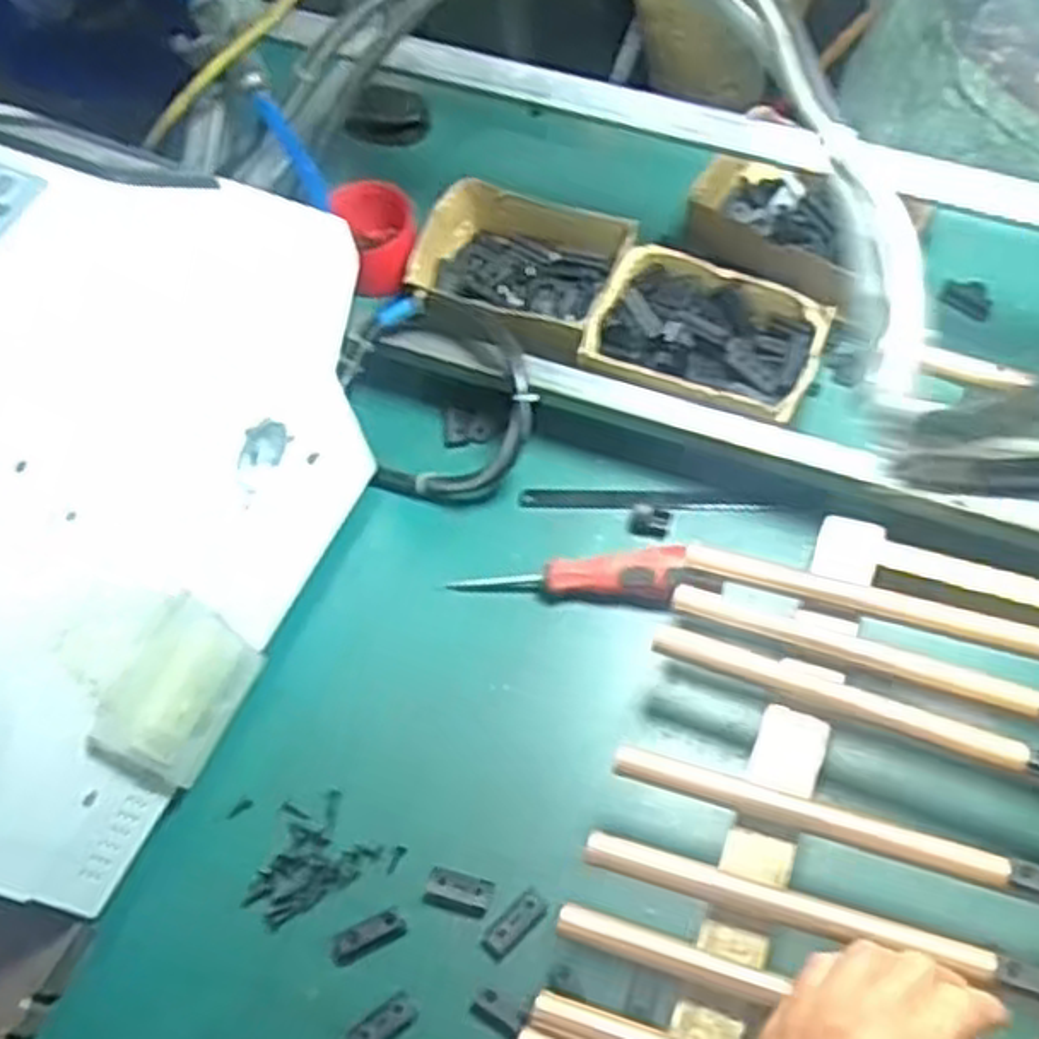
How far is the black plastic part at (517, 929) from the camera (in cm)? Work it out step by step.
Opposite edges: (485, 953), (542, 896)
Real size ≈ 4.1 cm
Apparent size = √((542 - 485)² + (953 - 896)²) = 81 px
Focal length ≈ 1090 px
Distance = focal length · real size / apparent size = 1090 · 4.1 / 81 = 55.2 cm
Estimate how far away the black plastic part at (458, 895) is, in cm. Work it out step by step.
Opposite edges: (426, 881), (491, 902)
Real size ≈ 3.6 cm
Apparent size = √((491 - 426)² + (902 - 881)²) = 68 px
Distance = focal length · real size / apparent size = 1090 · 3.6 / 68 = 57.7 cm
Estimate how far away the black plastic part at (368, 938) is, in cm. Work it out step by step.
Opposite edges: (330, 955), (402, 918)
Real size ≈ 4.2 cm
Apparent size = √((402 - 330)² + (955 - 918)²) = 81 px
Distance = focal length · real size / apparent size = 1090 · 4.2 / 81 = 56.5 cm
